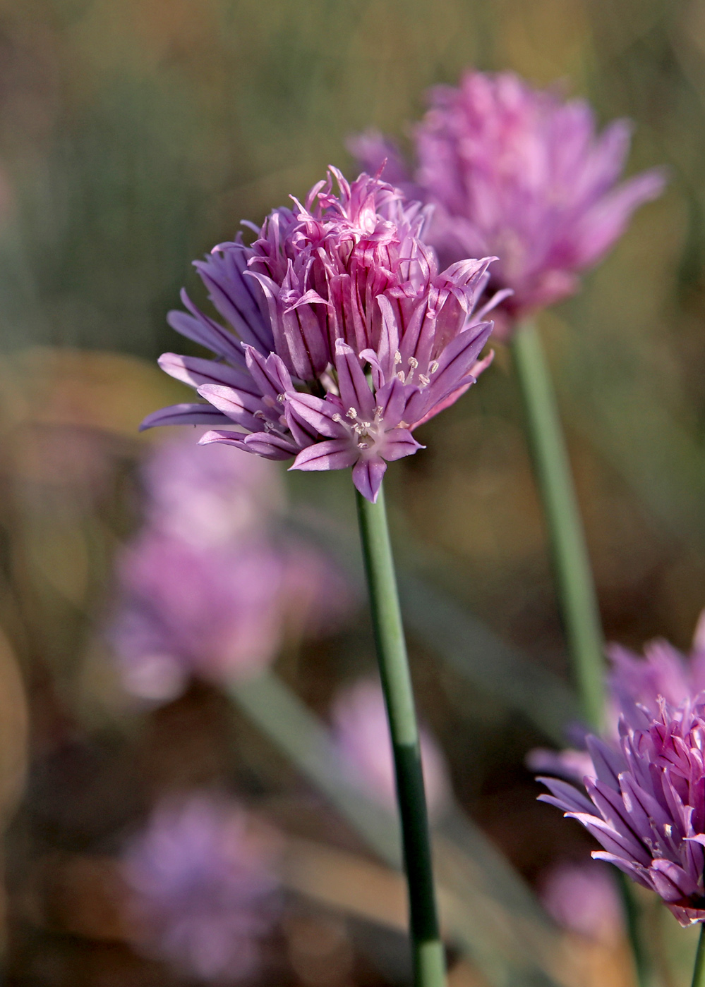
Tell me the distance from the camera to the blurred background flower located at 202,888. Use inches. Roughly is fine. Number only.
8

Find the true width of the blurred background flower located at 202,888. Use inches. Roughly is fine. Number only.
1

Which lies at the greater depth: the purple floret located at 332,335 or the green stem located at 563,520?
green stem

